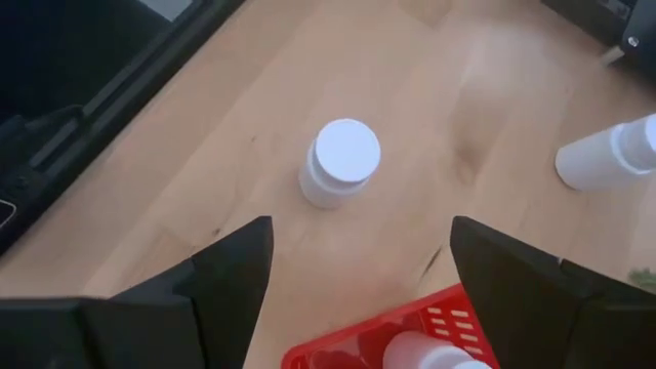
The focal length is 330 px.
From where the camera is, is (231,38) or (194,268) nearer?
(194,268)

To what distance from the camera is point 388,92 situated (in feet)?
0.857

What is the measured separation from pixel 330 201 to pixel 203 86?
12.6cm

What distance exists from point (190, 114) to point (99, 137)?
0.188 feet

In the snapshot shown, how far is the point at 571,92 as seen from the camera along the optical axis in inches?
11.55

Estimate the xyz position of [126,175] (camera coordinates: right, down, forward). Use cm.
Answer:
(-13.0, -0.6, 21.3)

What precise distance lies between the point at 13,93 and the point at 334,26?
22.7cm

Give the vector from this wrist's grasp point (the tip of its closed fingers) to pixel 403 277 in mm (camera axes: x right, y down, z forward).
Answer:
(41, 45, 119)

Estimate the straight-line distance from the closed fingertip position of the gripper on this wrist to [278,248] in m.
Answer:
0.120

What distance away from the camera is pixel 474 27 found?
292 mm

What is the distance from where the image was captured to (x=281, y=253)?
21.8 centimetres

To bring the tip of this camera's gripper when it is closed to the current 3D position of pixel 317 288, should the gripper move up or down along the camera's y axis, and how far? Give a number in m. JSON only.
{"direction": "down", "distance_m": 0.049}

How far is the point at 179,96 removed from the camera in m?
0.232

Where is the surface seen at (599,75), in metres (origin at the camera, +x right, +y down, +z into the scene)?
(0.251, -0.102, 0.303)

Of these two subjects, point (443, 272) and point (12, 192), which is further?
point (443, 272)

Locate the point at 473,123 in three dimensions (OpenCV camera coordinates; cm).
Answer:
(11.8, -5.0, 26.8)

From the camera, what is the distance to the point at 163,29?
0.236m

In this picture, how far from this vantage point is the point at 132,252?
0.664ft

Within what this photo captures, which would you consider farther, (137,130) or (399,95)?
(399,95)

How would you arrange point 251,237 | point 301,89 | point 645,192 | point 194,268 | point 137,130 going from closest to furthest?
point 194,268, point 251,237, point 137,130, point 301,89, point 645,192

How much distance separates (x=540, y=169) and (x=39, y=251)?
356 millimetres

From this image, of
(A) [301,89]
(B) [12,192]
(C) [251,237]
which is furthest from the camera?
(A) [301,89]

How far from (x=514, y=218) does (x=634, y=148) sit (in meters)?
0.087

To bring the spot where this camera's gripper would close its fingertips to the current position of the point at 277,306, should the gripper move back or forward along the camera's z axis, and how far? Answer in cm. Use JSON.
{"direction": "forward", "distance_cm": 10.0}

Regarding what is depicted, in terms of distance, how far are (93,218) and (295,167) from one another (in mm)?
130

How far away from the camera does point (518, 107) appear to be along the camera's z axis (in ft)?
0.918

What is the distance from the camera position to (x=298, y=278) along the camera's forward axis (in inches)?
8.50
